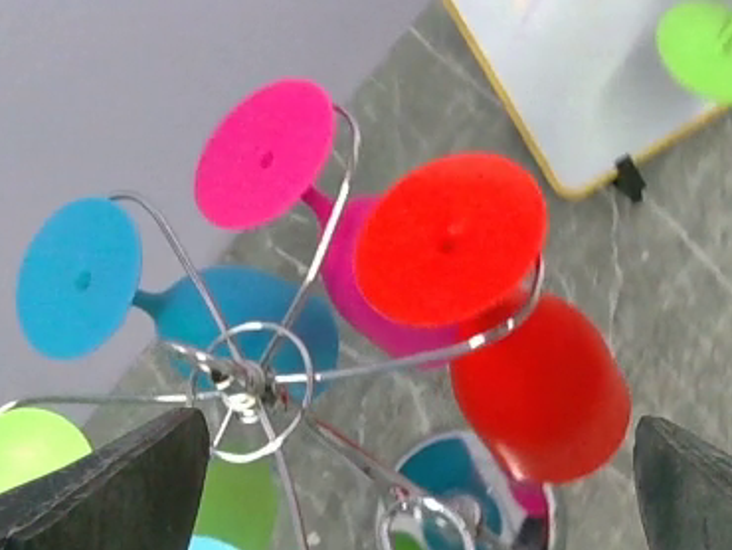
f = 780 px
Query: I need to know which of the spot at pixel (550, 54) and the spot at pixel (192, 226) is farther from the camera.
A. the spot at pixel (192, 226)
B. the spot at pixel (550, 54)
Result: A. the spot at pixel (192, 226)
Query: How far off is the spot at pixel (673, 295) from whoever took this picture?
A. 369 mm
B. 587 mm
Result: B. 587 mm
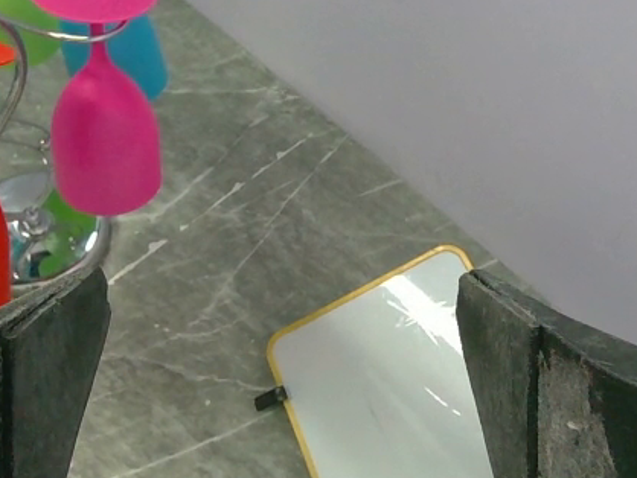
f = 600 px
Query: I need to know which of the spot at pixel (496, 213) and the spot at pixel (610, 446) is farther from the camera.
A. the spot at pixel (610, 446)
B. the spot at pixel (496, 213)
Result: B. the spot at pixel (496, 213)
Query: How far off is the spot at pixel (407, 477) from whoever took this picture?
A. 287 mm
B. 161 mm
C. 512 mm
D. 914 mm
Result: C. 512 mm
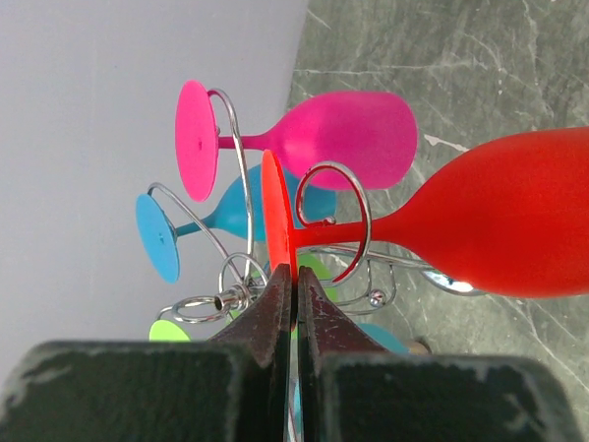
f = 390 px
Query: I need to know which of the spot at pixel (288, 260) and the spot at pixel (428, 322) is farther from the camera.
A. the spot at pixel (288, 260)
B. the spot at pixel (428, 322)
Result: B. the spot at pixel (428, 322)
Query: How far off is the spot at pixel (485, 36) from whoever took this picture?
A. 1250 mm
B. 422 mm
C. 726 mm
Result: B. 422 mm
